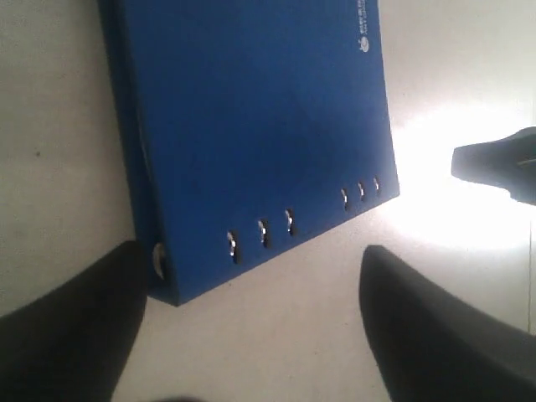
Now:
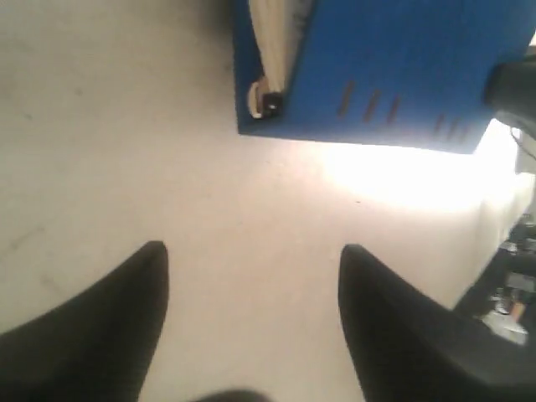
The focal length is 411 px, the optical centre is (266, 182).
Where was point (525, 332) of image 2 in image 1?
out of view
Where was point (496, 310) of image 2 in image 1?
out of view
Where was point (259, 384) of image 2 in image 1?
out of view
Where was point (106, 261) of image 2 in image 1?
hidden
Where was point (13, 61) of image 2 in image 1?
out of view
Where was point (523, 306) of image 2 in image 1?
out of view
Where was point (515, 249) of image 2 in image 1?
out of view
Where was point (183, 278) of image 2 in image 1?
[162, 345]
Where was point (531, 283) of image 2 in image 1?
out of view
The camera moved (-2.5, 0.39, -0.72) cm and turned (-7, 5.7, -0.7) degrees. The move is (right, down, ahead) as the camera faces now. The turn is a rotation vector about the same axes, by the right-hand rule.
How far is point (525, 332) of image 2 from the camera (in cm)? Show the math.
In image 1: out of view, so can't triangulate
Estimated depth ~ 125.3 cm
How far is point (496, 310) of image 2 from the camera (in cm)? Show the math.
In image 1: out of view, so can't triangulate
Estimated depth ~ 123.7 cm
